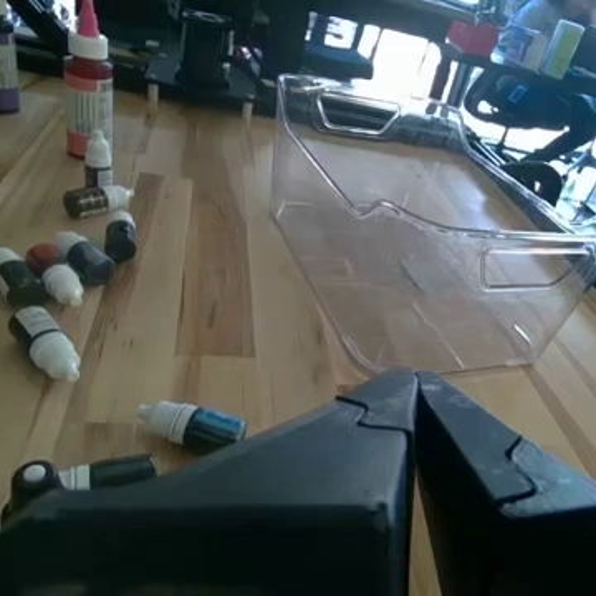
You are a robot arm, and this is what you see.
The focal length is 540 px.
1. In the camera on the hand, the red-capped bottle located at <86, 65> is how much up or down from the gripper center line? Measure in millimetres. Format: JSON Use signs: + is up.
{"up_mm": 79}
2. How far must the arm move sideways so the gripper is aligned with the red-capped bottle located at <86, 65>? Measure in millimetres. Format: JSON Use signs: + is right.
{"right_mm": -230}
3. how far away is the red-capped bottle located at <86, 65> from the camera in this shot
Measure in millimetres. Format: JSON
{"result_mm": 412}
